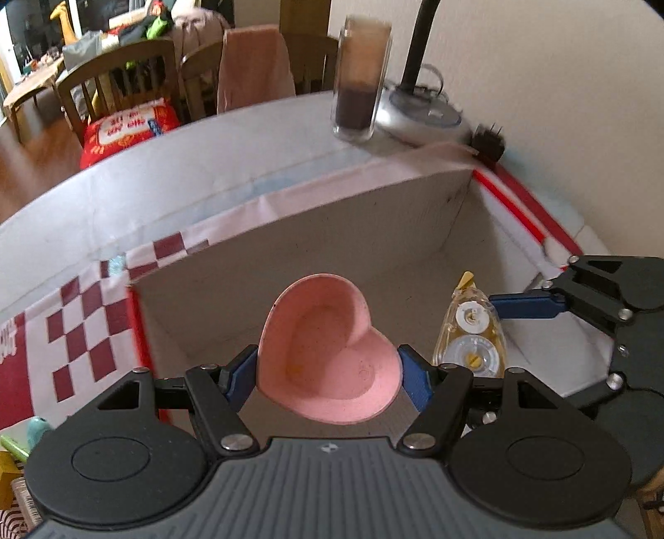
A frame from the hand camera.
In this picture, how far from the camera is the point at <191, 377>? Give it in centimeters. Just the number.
9.1
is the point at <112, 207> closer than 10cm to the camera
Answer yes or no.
no
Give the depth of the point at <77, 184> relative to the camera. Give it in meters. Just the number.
0.331
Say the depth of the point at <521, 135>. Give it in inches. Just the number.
18.8
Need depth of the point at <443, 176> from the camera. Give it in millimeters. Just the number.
226
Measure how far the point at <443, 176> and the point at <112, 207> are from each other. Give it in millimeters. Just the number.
370
